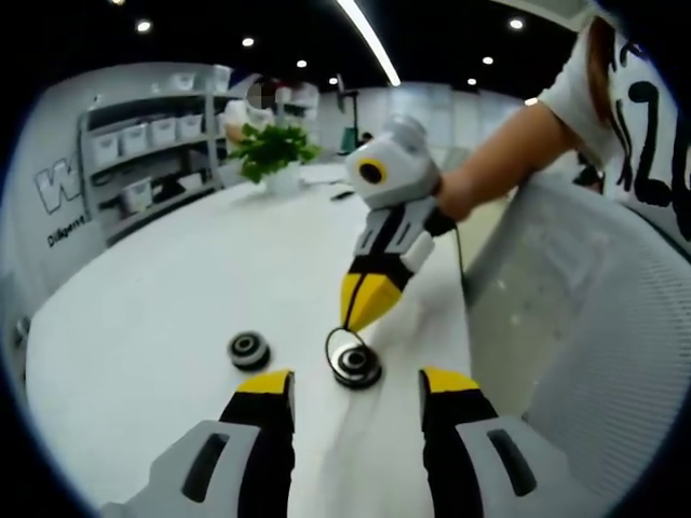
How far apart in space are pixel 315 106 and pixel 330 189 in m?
4.397

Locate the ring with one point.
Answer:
(338, 342)

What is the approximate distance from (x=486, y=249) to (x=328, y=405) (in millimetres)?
284

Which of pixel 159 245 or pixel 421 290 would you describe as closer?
pixel 421 290

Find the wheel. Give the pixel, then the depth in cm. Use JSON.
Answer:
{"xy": [358, 368], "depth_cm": 17.6}

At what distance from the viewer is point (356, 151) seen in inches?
7.62

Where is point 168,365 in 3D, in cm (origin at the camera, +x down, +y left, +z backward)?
(11.3, 20.8, -17.9)

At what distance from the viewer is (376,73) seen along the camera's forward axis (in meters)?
4.004

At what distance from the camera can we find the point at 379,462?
0.391ft

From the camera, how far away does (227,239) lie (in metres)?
0.485

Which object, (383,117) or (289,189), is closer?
(289,189)

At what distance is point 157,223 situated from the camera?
0.708m

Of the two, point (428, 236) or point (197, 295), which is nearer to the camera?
point (428, 236)

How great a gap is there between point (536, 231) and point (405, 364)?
226 mm

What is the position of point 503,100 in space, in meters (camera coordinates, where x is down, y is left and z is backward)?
(-3.683, -3.377, -3.299)

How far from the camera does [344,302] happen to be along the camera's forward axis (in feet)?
0.619

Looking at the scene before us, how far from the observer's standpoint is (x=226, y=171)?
117.5 centimetres

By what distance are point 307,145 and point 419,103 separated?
4900mm

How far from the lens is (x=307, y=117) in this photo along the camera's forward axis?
392.5cm
